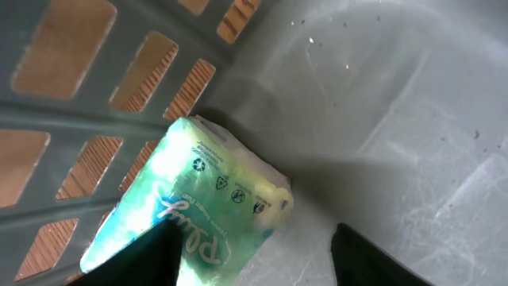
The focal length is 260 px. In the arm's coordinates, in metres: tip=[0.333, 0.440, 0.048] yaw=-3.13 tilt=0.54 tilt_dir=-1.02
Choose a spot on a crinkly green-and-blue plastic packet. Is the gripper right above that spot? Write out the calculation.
Crinkly green-and-blue plastic packet: at (205, 185)
Going straight down, the gripper lands at: (252, 234)
Error right in the picture ≈ -0.013 m
Error up in the picture ≈ 0.019 m
Picture right, in the arm's axes = (cos(yaw), sin(yaw)) = (cos(-3.13), sin(-3.13)) = (-1.000, -0.012)
Picture up, in the arm's axes = (-sin(yaw), cos(yaw)) = (0.012, -1.000)
Move = error right × picture right + error up × picture up = -0.013 × (-1.000, -0.012) + 0.019 × (0.012, -1.000) = (0.013, -0.019) m
Target = tip + move = (0.333, 0.440) + (0.013, -0.019) = (0.346, 0.421) m
Distance to move = √(0.013² + (-0.019)²) = 0.023 m
Lined up (within 0.02 m)? 0.023 ≥ 0.02, so no
